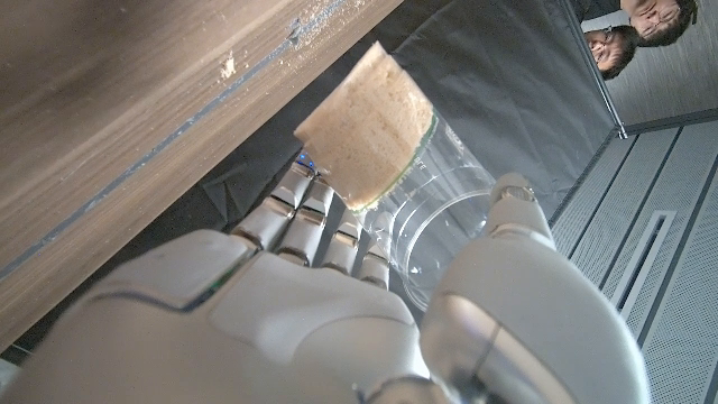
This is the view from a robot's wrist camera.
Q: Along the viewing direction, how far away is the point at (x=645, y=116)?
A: 1779 mm
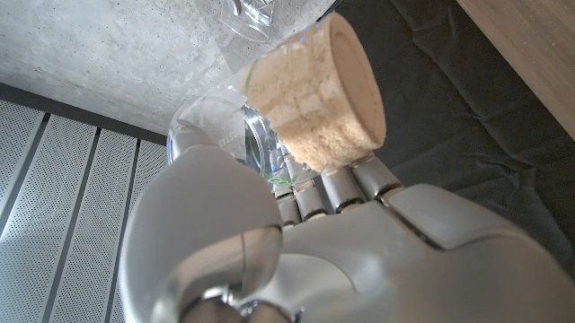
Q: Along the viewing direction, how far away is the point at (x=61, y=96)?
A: 1088 mm
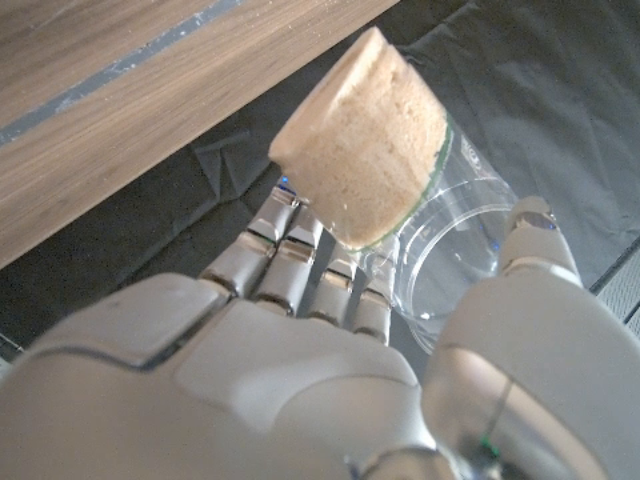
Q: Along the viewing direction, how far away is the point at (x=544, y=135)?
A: 660 mm
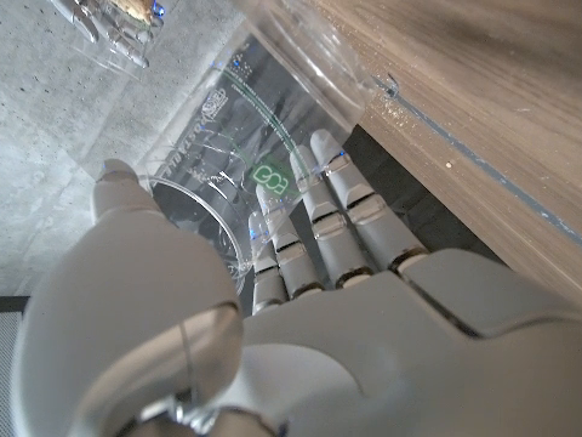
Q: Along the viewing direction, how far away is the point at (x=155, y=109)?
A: 972 mm
